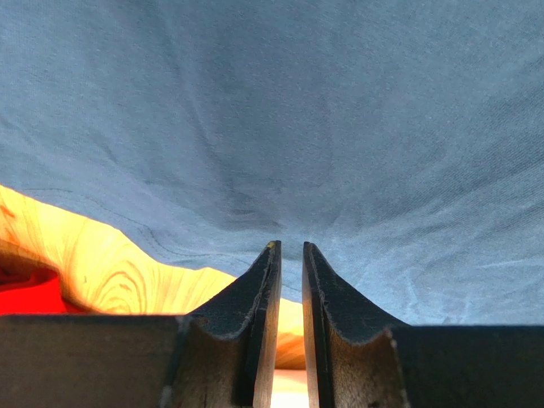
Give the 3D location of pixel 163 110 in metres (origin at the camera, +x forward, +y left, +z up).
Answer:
(0.127, 0.036, 0.032)

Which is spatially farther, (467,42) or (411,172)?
(411,172)

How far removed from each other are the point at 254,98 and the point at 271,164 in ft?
0.090

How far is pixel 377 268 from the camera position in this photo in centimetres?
16.8

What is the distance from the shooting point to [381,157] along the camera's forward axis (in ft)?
0.402

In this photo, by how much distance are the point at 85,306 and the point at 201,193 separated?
18.7 cm

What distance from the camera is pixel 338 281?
3.97 inches

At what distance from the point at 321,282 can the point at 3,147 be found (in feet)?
0.452

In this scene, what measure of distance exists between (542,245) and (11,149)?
208mm

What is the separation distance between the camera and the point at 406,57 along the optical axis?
0.314ft

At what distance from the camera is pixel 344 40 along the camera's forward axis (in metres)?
0.096

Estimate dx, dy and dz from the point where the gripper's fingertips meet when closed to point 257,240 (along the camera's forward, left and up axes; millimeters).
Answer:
(22, 15, 3)

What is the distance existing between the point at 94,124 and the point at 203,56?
52 millimetres

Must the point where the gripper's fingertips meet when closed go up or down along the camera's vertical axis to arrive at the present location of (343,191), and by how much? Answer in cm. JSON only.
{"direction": "up", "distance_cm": 2.5}

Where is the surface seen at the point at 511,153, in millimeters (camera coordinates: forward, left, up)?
(108, -74, 16)

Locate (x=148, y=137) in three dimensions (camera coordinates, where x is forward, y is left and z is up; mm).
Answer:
(136, 44, 24)

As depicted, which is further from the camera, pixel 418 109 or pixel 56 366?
pixel 418 109

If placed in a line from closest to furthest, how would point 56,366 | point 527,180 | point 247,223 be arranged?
point 56,366, point 527,180, point 247,223

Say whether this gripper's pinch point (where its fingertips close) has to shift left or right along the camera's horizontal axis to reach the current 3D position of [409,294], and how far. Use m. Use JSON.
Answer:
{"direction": "right", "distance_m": 0.059}

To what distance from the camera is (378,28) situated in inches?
3.60

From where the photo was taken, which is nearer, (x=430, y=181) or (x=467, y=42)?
(x=467, y=42)

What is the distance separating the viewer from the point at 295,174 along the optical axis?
13.7cm

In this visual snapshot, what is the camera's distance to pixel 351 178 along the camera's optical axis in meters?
0.133

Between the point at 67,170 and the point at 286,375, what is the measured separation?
197mm

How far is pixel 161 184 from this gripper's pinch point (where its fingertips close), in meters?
0.060

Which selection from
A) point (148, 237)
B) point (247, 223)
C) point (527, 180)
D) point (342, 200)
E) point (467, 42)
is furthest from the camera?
point (148, 237)

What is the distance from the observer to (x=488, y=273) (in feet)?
0.485
